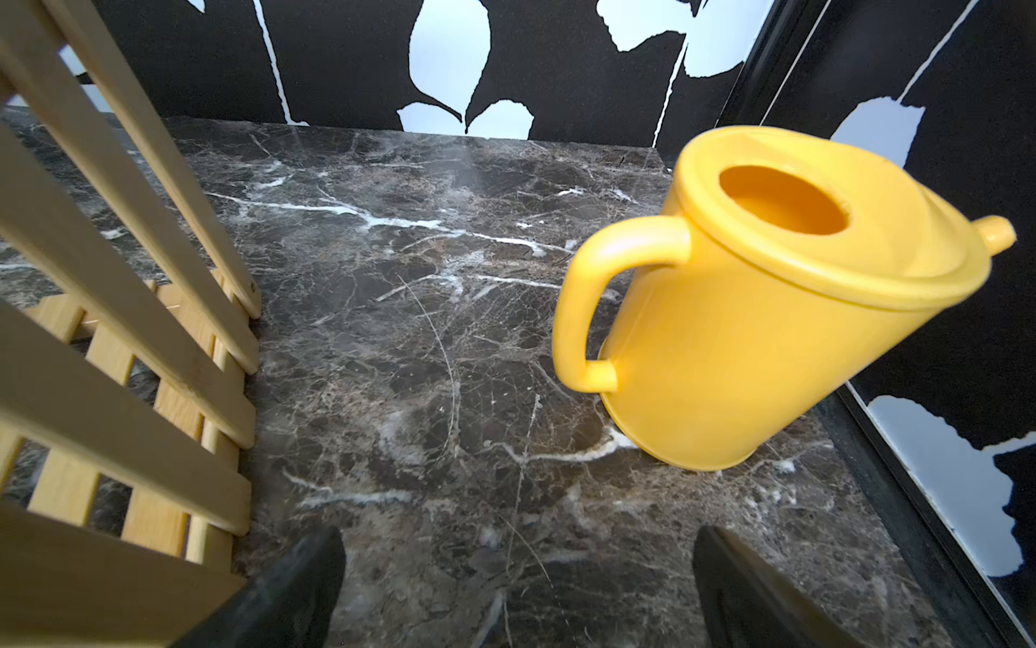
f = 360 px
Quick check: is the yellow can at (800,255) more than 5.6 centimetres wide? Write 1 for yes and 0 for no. 1
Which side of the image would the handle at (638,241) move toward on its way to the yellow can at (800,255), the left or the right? right
